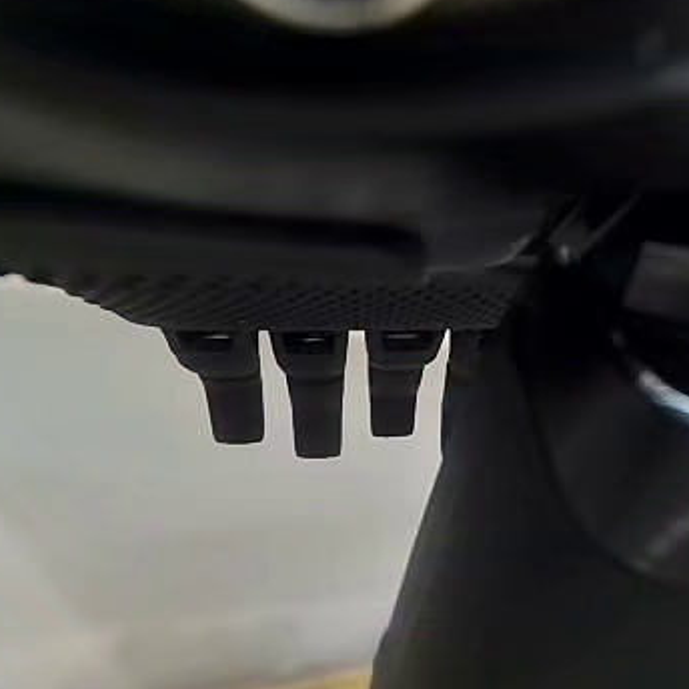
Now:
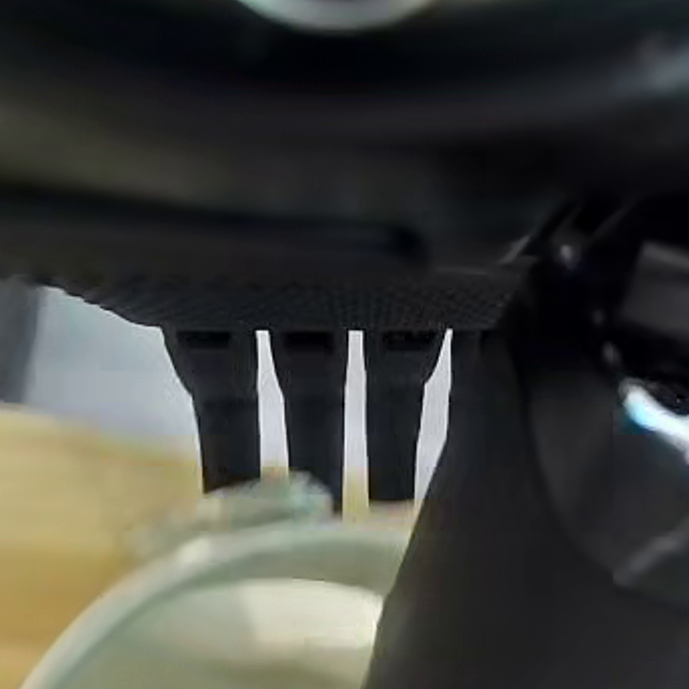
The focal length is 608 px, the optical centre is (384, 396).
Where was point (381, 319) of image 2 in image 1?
on the gripper
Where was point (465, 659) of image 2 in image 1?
on the gripper
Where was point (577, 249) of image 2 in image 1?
on the gripper
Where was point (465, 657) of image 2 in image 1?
on the gripper
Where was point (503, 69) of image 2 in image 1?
on the gripper
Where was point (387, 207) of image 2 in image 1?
on the gripper
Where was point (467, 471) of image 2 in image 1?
on the gripper
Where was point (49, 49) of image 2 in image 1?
on the gripper
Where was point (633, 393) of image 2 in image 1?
moved
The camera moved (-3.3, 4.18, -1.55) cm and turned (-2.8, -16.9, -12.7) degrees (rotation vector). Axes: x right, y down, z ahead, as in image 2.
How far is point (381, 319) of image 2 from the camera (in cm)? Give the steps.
In image 1: it moves with the camera, so can't triangulate
Depth by eye ≈ 8.3 cm
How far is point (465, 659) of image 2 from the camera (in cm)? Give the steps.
In image 1: it moves with the camera, so can't triangulate
Depth by eye ≈ 7.3 cm
